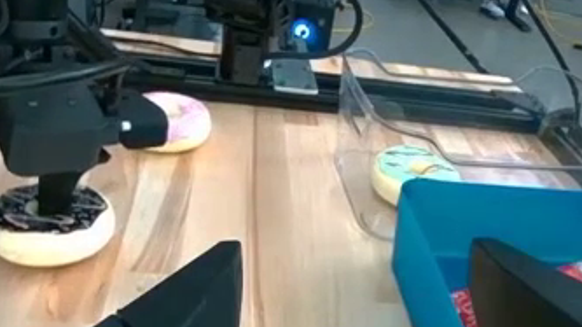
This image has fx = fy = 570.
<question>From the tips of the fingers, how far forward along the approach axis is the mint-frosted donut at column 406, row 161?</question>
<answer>39.4 cm.</answer>
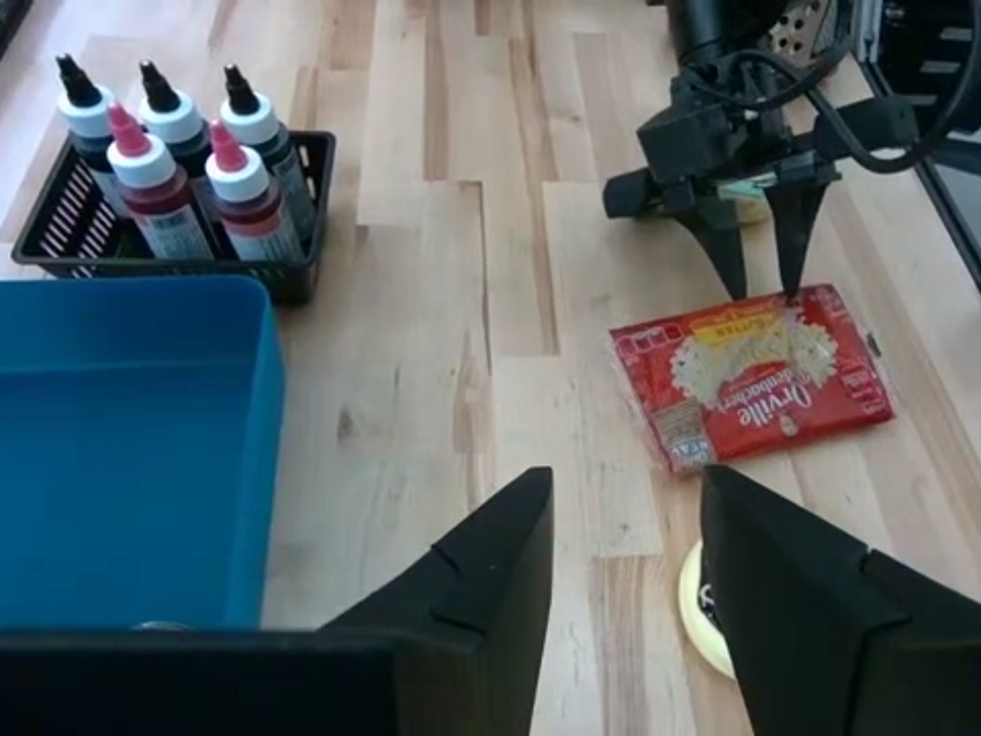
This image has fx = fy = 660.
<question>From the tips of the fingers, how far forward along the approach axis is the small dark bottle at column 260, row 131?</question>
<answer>28.6 cm.</answer>
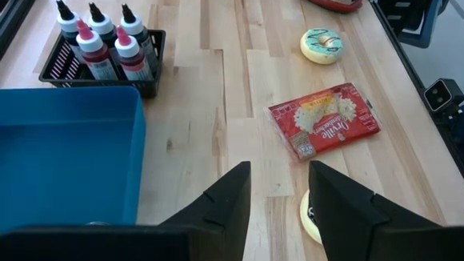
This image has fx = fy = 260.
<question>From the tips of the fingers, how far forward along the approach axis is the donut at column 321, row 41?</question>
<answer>42.2 cm.</answer>
